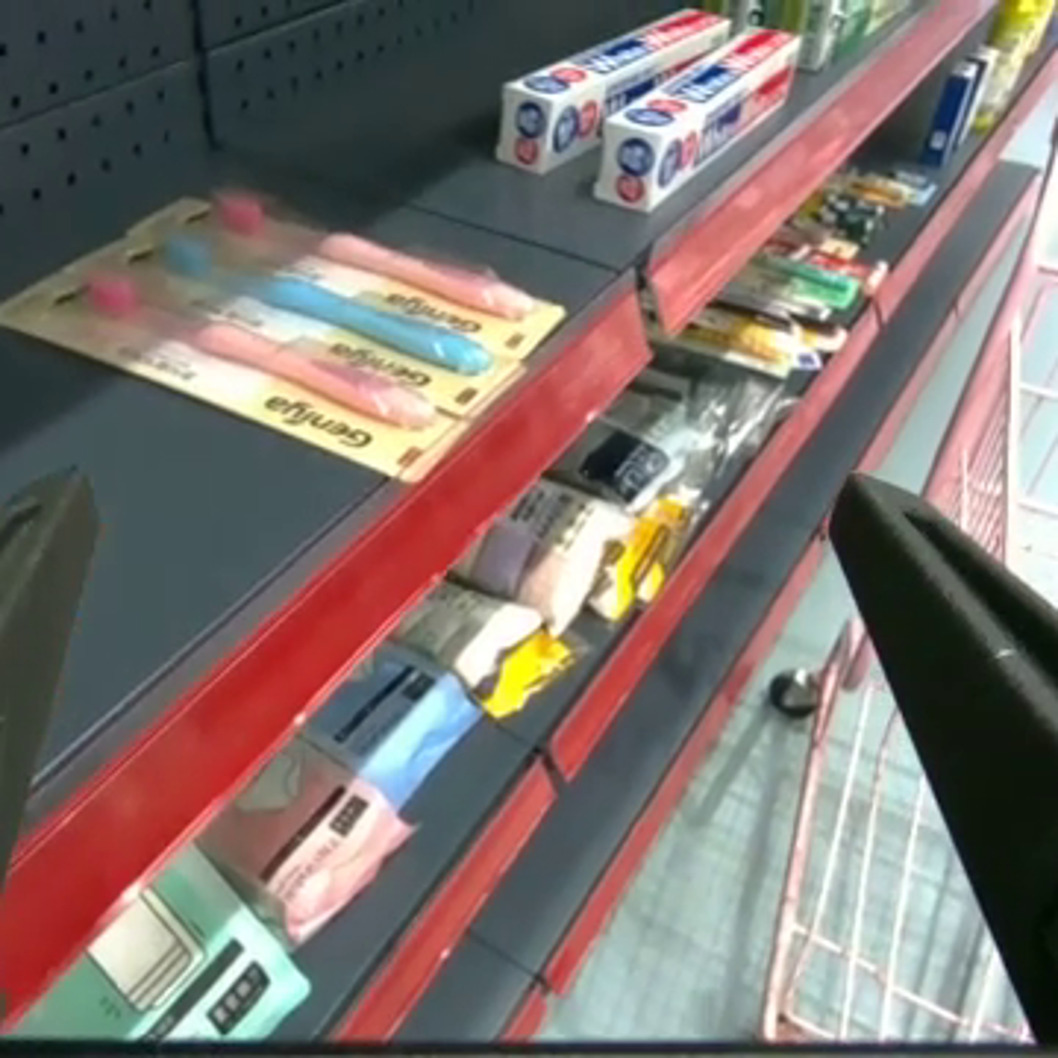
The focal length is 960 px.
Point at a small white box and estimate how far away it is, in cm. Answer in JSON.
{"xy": [665, 136], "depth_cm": 50.8}
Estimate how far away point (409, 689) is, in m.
0.762
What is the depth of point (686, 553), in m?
0.926
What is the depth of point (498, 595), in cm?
84.8
